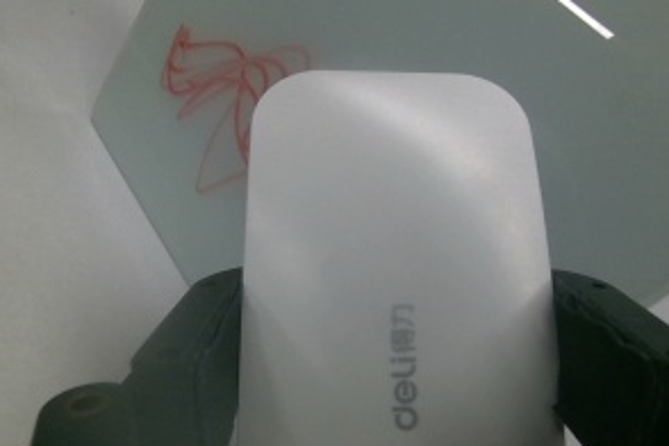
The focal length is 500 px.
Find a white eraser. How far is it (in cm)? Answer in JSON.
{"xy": [401, 440], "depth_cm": 7.5}
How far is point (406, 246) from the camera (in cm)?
8.0
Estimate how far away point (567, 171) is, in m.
0.13
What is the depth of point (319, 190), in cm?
8.2
